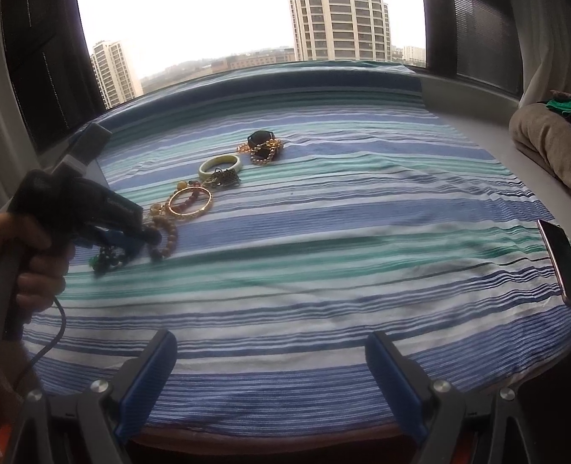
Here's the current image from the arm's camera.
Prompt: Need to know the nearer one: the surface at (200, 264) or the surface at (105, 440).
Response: The surface at (105, 440)

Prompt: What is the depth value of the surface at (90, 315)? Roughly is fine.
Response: Roughly 22 cm

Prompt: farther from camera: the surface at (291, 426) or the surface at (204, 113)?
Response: The surface at (204, 113)

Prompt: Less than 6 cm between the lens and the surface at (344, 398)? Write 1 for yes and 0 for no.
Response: 0

